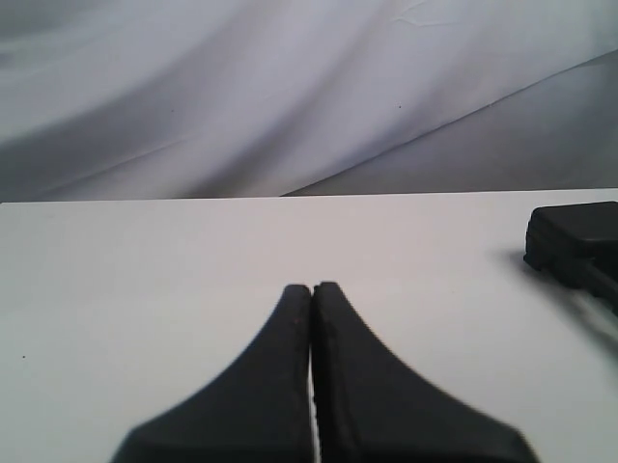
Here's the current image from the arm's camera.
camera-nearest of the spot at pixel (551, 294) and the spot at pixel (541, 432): the spot at pixel (541, 432)
